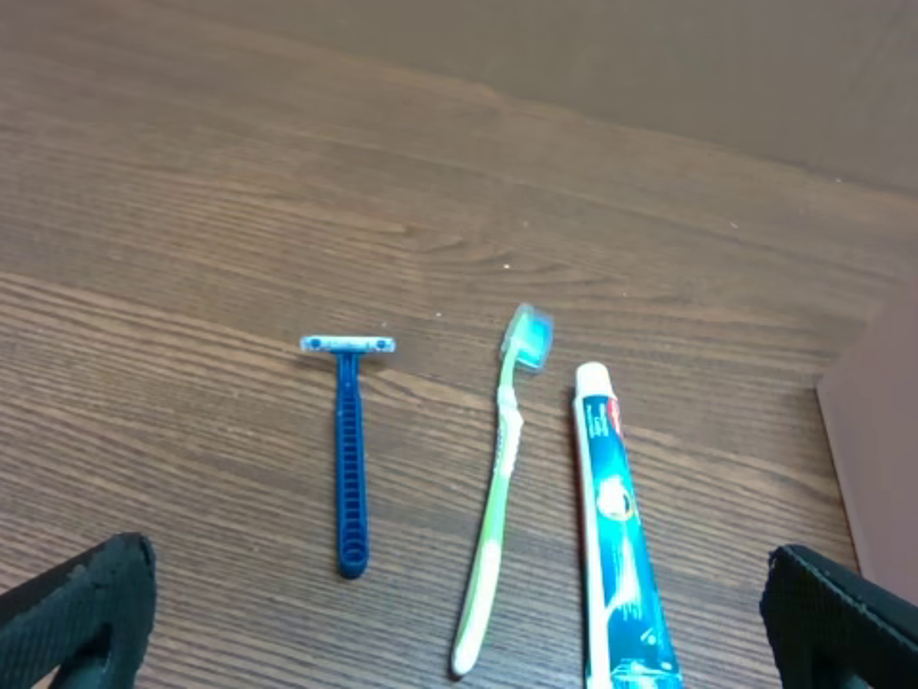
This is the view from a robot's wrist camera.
Seen from the camera, the razor at (350, 347) lies at a depth of 292 mm.
Centering the tool tip on the razor at (350, 347) calls for a sideways translation of 53 mm left.
